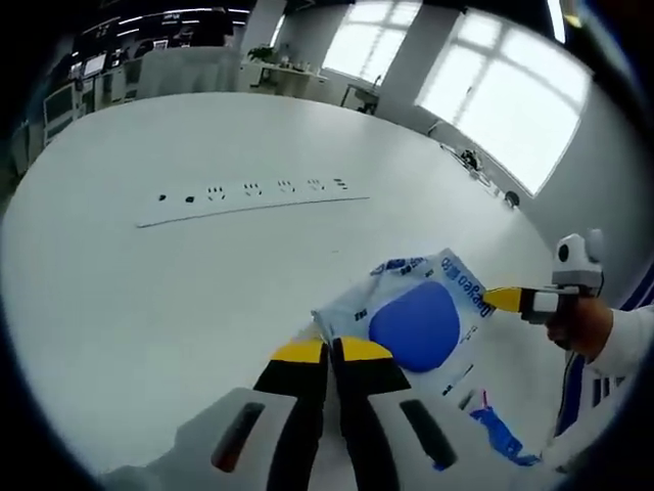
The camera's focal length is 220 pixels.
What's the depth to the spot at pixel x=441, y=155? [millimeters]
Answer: 858 millimeters
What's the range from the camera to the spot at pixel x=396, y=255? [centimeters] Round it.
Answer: 24 centimeters
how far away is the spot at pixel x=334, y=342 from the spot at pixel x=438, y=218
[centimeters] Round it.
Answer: 32 centimeters
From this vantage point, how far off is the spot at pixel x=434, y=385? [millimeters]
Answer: 129 millimeters
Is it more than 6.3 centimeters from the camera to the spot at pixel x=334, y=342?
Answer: Yes
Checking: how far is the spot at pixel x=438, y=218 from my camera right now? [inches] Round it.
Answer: 14 inches
